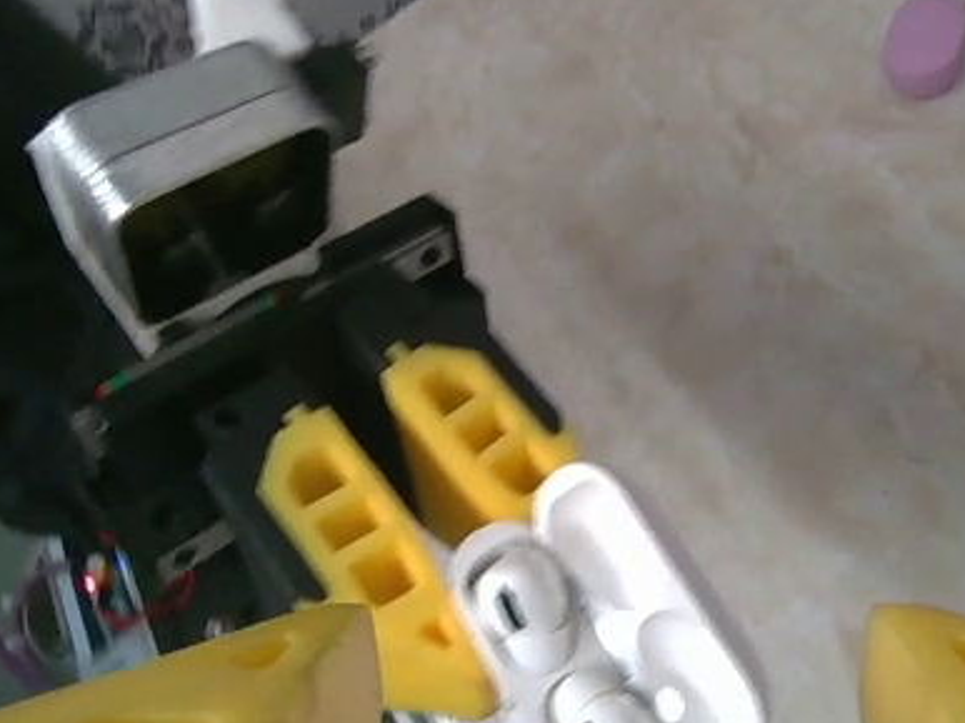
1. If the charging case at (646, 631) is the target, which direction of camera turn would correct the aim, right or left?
right
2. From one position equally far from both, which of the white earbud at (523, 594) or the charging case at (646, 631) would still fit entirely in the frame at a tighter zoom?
the white earbud
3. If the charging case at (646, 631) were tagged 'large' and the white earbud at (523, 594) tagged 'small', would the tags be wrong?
no
